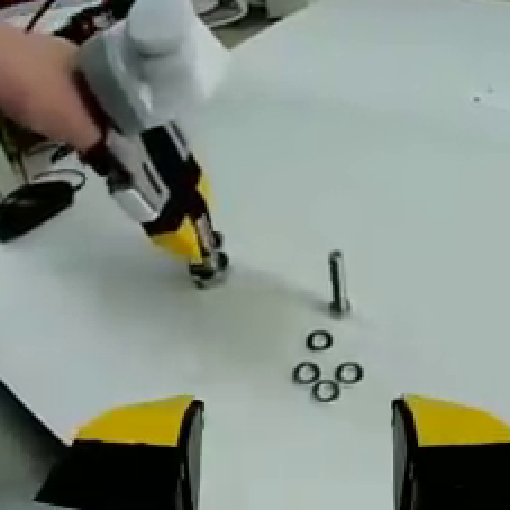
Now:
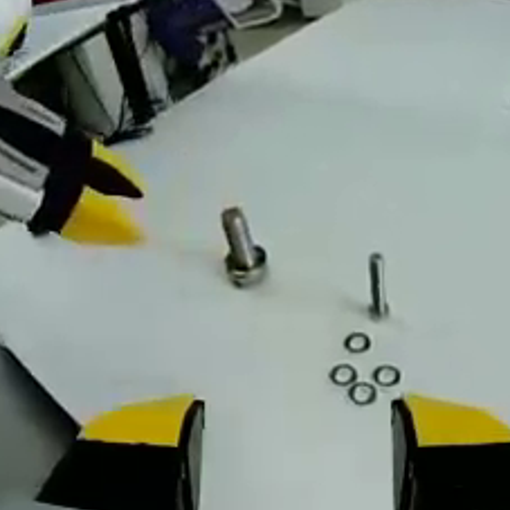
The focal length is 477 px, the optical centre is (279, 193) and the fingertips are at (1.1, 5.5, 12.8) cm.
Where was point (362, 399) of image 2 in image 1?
[325, 397]
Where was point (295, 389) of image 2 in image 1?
[257, 387]
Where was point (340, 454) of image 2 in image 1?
[309, 452]
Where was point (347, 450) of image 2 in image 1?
[316, 448]
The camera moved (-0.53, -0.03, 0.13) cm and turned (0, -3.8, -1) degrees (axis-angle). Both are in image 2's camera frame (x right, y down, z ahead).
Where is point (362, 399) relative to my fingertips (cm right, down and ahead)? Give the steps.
Same point in image 1: (325, 397)
Lens distortion: too large to triangulate
Depth ≈ 28.4 cm
Right of the camera ≈ 5.4 cm
Down from the camera ≈ 13.3 cm
From the fingertips = (right, down, depth) − fingertips = (5.4, 13.3, 28.4) − (1.1, 5.5, 12.8) = (4.3, 7.8, 15.6) cm
Would the fingertips close on that exact spot? no
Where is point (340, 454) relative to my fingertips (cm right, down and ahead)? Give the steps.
Same point in image 1: (309, 452)
Lens distortion: too large to triangulate
Depth ≈ 25.5 cm
Right of the camera ≈ 3.7 cm
Down from the camera ≈ 15.8 cm
From the fingertips = (right, down, depth) − fingertips = (3.7, 15.8, 25.5) − (1.1, 5.5, 12.8) = (2.6, 10.3, 12.7) cm
Would the fingertips close on that exact spot? no
